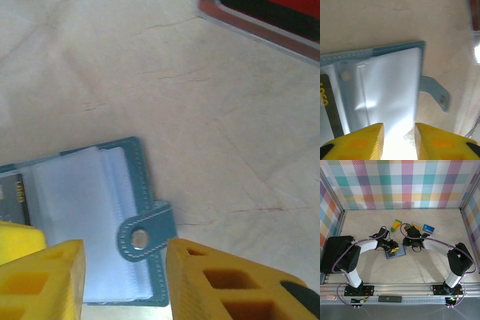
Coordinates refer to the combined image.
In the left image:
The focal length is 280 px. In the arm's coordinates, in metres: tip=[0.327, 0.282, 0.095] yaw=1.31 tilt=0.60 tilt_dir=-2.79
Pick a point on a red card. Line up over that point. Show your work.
Red card: at (286, 0)
Going straight down, the gripper lands at: (173, 210)
Error right in the picture: about 0.057 m
Error up in the picture: about 0.100 m
Picture right, in the arm's axes = (cos(yaw), sin(yaw)) = (cos(1.31), sin(1.31)) = (0.258, 0.966)
Picture up, in the arm's axes = (-sin(yaw), cos(yaw)) = (-0.966, 0.258)
Move = error right * picture right + error up * picture up = 0.057 * (0.258, 0.966) + 0.100 * (-0.966, 0.258) = (-0.082, 0.081) m
Goal = tip + move = (0.327, 0.282) + (-0.082, 0.081) = (0.245, 0.363) m
Distance to move = sqrt((-0.082)^2 + 0.081^2) = 0.115 m
Lined up already (within 0.02 m)? 0.115 >= 0.02, so no
